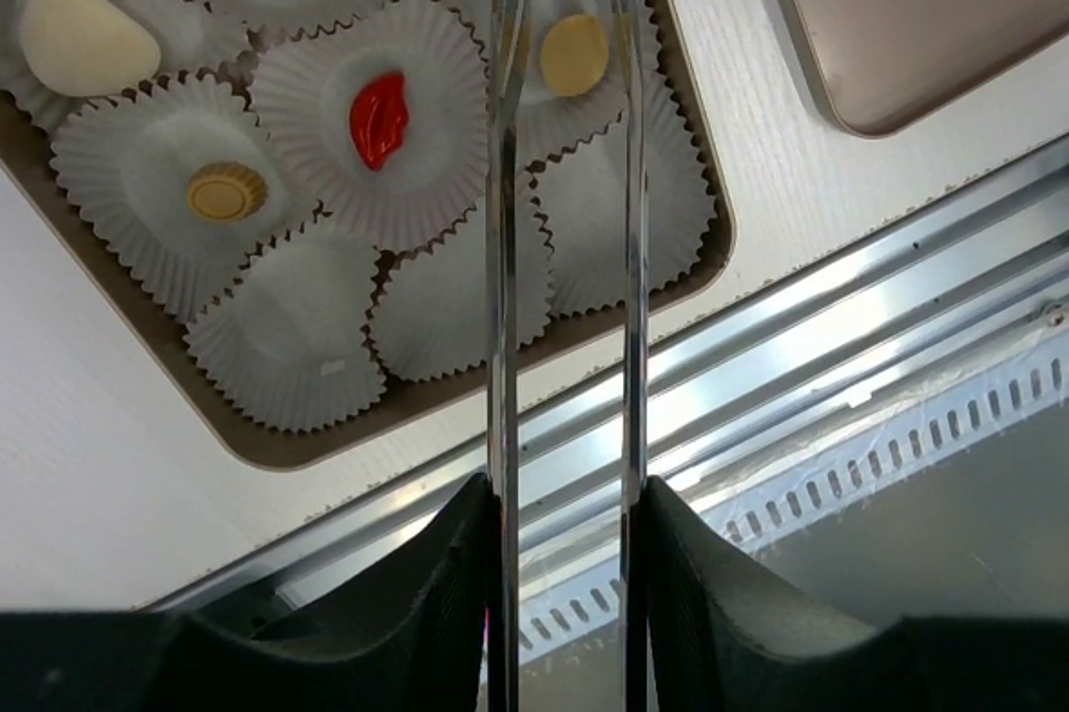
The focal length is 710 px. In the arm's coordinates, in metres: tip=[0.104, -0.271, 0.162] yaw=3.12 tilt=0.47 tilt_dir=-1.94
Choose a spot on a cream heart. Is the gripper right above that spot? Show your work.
Cream heart: pixel (82, 46)
Going straight down, the gripper lands at: (512, 326)
Gap right in the image: about -0.121 m
Gap up in the image: about 0.089 m
Image right, in the arm's axes = (cos(yaw), sin(yaw)) = (cos(3.12), sin(3.12)) = (-1.000, 0.022)
Image up, in the arm's axes = (-sin(yaw), cos(yaw)) = (-0.022, -1.000)
Move = gap right * image right + gap up * image up = -0.121 * (-1.000, 0.022) + 0.089 * (-0.022, -1.000) = (0.119, -0.092) m
Target = tip + move = (0.104, -0.271) + (0.119, -0.092) = (0.223, -0.363) m
Distance to move = sqrt(0.119^2 + (-0.092)^2) = 0.150 m
Lined up (within 0.02 m)? 0.150 >= 0.02, so no
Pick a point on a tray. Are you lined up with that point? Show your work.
Tray: pixel (892, 46)
Going straight down, the gripper lands at: (512, 326)
Gap right in the image: about 0.148 m
Gap up in the image: about 0.092 m
Image right, in the arm's axes = (cos(yaw), sin(yaw)) = (cos(3.12), sin(3.12)) = (-1.000, 0.022)
Image up, in the arm's axes = (-sin(yaw), cos(yaw)) = (-0.022, -1.000)
Move = gap right * image right + gap up * image up = 0.148 * (-1.000, 0.022) + 0.092 * (-0.022, -1.000) = (-0.150, -0.089) m
Target = tip + move = (0.104, -0.271) + (-0.150, -0.089) = (-0.046, -0.360) m
Distance to move = sqrt((-0.150)^2 + (-0.089)^2) = 0.174 m
Lined up (within 0.02 m)? 0.174 >= 0.02, so no
